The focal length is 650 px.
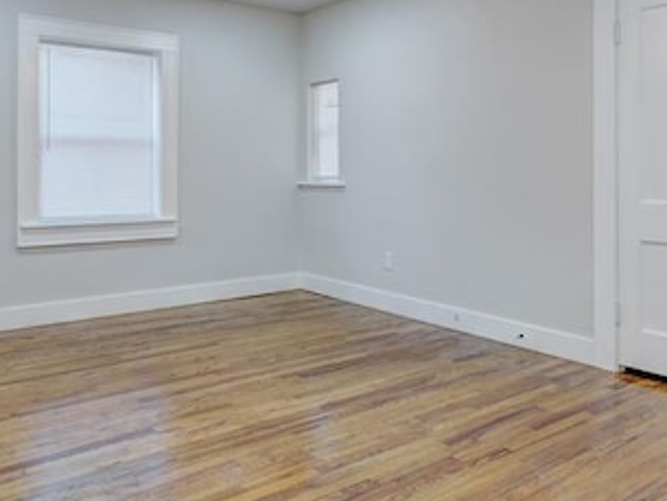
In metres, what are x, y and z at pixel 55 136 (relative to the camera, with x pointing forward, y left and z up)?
(4.71, 2.08, 0.86)

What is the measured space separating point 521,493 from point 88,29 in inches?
165

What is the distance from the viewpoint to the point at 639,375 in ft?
12.3

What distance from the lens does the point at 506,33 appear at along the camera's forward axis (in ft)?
13.7

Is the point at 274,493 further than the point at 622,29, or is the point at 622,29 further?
the point at 622,29

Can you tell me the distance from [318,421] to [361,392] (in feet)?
1.42

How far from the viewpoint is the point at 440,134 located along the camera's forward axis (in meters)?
4.70

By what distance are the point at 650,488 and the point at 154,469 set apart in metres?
1.83

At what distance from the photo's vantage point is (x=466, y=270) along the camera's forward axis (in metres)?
4.62

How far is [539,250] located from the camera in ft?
13.7

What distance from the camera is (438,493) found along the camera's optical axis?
7.99 ft

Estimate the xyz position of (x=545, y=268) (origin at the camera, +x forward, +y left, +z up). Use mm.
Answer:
(4136, -1315, -91)

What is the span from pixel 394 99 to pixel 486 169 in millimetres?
1053

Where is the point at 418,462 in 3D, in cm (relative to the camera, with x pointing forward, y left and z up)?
(267, -33, -81)

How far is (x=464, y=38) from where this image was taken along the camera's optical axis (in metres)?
4.43

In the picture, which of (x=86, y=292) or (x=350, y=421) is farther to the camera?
(x=86, y=292)

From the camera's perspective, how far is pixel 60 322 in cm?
477

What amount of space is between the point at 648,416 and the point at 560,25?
2241 mm

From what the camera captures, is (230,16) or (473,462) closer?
(473,462)

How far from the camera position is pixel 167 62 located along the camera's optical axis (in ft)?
16.7

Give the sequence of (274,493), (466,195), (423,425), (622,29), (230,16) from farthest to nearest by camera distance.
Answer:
(230,16) → (466,195) → (622,29) → (423,425) → (274,493)

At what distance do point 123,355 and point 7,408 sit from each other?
91cm

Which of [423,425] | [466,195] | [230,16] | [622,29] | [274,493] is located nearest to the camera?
[274,493]
